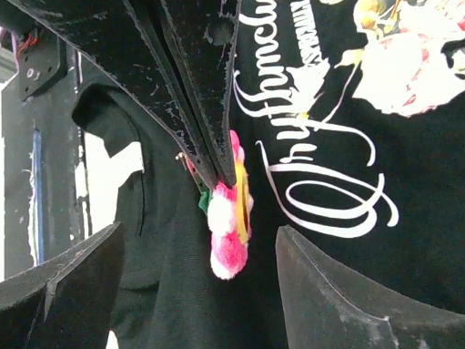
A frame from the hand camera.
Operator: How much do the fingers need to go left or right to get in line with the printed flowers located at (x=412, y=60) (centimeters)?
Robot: 10.3 cm to the right
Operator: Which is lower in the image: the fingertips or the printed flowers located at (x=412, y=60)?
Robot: the fingertips
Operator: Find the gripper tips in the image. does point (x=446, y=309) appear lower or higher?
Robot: lower
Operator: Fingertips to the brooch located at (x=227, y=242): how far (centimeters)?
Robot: ~2.1 cm
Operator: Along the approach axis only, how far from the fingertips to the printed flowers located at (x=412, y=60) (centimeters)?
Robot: ~9.0 cm
